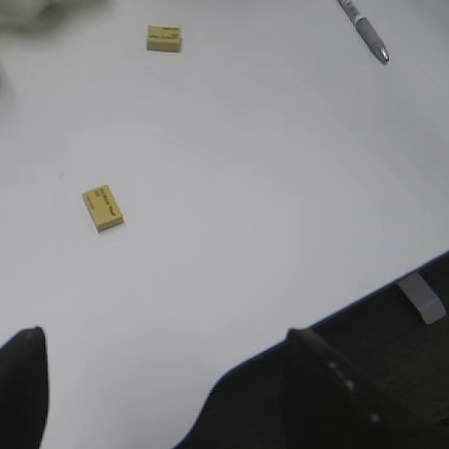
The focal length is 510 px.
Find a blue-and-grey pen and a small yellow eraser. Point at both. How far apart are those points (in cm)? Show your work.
Blue-and-grey pen: pixel (373, 40), depth ~ 49.3 cm
Small yellow eraser: pixel (100, 200), depth ~ 38.6 cm
Difference in the image plane ~ 29.8 cm
Depth difference = 49.3 - 38.6 = 10.7 cm
Total distance = sqrt(difference in the image plane**2 + depth difference**2) = sqrt(29.8**2 + 10.7**2) = 31.7 cm
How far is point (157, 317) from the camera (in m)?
0.35
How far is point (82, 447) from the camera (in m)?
0.31
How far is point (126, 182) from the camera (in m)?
0.41
